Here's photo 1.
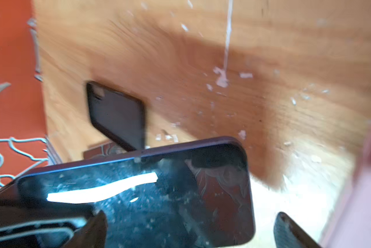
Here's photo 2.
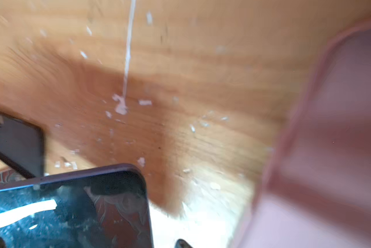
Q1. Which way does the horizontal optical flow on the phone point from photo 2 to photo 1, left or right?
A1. Right.

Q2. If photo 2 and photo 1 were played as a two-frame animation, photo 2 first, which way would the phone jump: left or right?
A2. Right.

